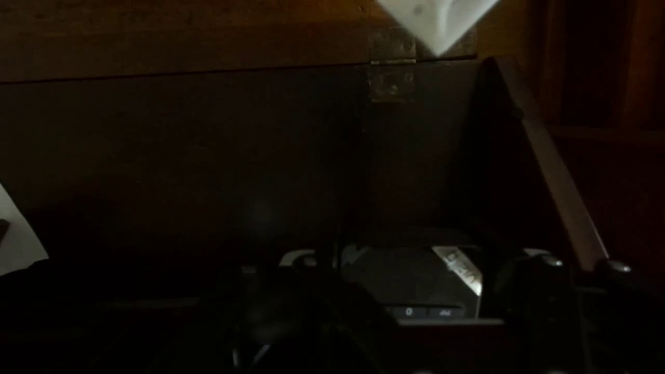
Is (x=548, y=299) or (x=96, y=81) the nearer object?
(x=548, y=299)

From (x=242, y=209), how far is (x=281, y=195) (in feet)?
0.138

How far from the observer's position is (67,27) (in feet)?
1.137

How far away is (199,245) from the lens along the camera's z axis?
0.390 metres

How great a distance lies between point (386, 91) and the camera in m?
0.356

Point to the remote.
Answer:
(411,280)

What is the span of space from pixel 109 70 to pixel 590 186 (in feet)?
3.258

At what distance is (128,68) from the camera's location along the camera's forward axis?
35.3 centimetres

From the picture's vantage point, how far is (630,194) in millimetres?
794

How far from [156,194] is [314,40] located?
0.213 meters

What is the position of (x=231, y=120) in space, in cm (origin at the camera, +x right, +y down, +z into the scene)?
(-9.7, -6.5, 36.1)

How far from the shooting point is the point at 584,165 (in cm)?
91.4

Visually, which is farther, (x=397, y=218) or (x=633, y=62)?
(x=633, y=62)

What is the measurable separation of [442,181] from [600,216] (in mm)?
743

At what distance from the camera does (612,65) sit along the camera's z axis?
29.81 inches

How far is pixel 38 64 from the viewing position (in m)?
0.353

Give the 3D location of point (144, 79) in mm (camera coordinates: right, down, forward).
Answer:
(-176, -102, 354)

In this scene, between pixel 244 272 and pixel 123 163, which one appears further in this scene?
pixel 123 163
